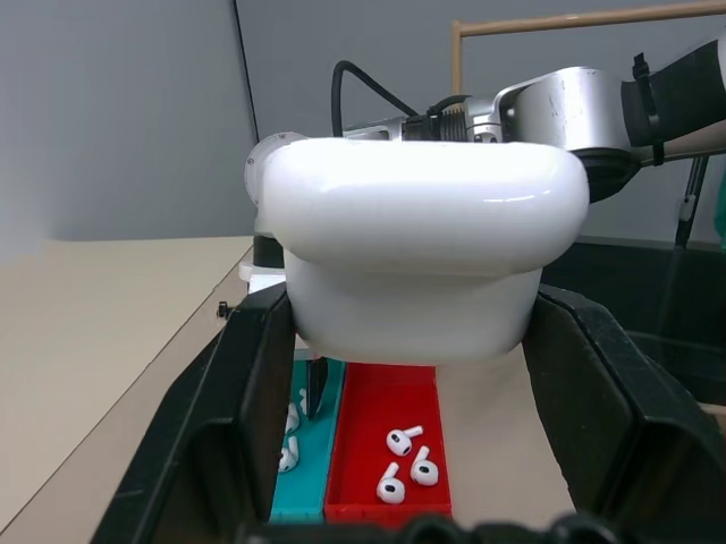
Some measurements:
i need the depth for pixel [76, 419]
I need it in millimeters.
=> Its depth is about 349 mm.
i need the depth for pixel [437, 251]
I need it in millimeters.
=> Its depth is about 72 mm.
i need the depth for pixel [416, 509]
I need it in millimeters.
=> Its depth is about 250 mm.
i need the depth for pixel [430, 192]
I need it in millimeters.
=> Its depth is about 69 mm.
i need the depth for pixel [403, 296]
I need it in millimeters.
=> Its depth is about 85 mm.
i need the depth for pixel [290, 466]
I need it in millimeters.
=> Its depth is about 294 mm.
